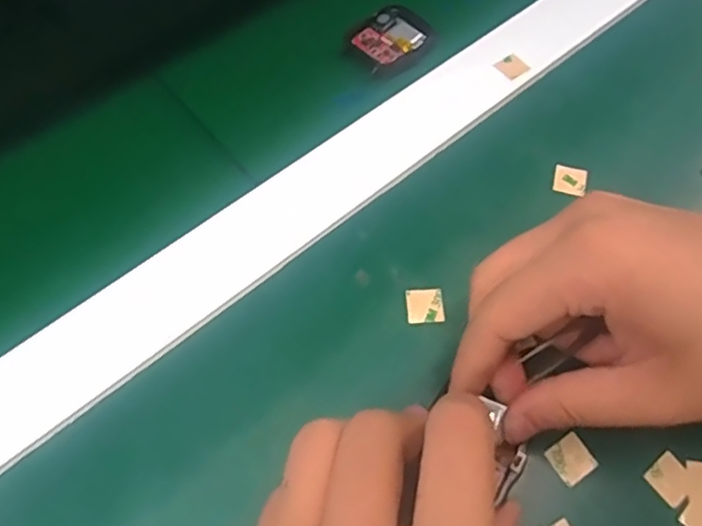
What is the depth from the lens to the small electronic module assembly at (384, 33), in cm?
35.5
